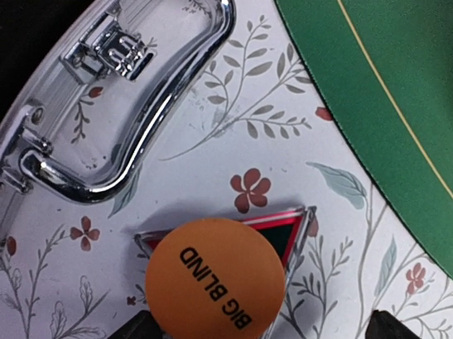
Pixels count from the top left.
**In top-left-origin pixel coordinates, would checking whether the y of the orange disc seen at (x=216, y=278) is below the y of the chrome handle seen at (x=39, y=166) numerically return true?**
no

**If the photo were read like a map with north at the top, which of the orange disc seen at (x=216, y=278) or the chrome handle seen at (x=39, y=166) would be further north?**
the chrome handle

**Poking the chrome handle seen at (x=39, y=166) so it drifts away from the orange disc seen at (x=216, y=278): right or left side, as the camera sees it?**
right

**To bring the orange disc seen at (x=216, y=278) toward the chrome handle seen at (x=39, y=166), should the gripper drag it leftward in the image?**
yes

